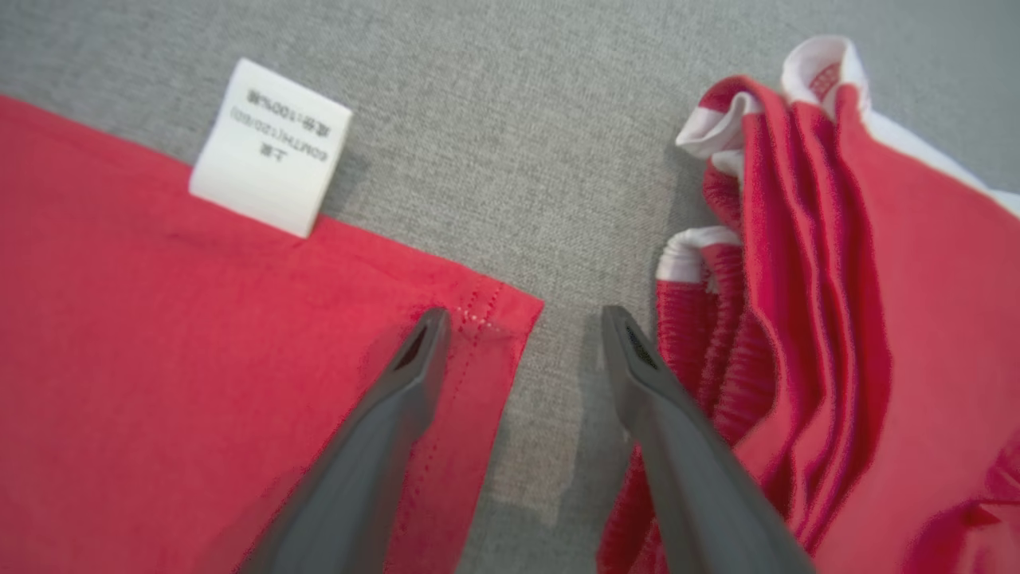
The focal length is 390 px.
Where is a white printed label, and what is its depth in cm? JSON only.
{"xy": [271, 152], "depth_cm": 8.4}
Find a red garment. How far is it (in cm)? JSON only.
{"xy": [203, 332], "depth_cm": 8.8}
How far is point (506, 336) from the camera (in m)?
0.104
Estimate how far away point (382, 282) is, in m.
0.098
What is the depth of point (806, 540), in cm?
6.8
